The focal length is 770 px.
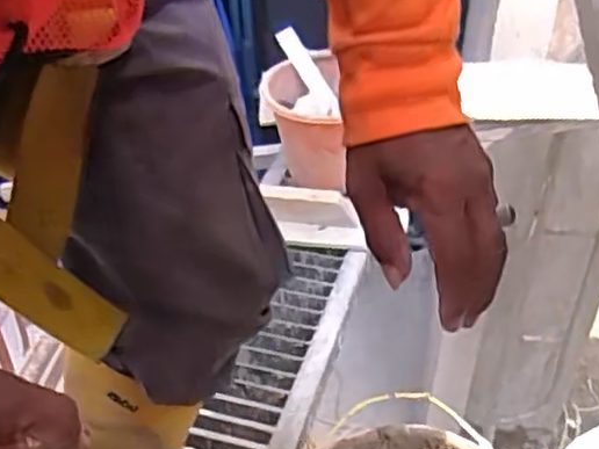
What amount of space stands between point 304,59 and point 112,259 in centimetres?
102.4

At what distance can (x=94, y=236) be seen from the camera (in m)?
0.613

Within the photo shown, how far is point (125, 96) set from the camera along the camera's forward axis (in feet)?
1.915

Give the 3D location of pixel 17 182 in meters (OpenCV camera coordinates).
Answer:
(-0.205, -0.029, 0.571)

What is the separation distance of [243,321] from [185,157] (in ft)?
0.510

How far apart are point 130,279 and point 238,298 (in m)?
0.094

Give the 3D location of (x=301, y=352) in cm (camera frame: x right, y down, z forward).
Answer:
(0.3, 20.7, 123.2)

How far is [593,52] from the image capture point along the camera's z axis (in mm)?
805

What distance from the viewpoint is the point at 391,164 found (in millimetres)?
469

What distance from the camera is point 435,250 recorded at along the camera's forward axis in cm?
46.7

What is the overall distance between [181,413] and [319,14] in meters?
0.999

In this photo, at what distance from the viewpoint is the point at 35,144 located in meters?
0.564

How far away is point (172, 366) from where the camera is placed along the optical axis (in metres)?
0.698

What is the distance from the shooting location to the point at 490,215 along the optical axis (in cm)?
47.1

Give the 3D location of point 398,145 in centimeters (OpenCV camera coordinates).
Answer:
(5.9, -4.6, 47.0)

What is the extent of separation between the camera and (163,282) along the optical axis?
2.098 ft
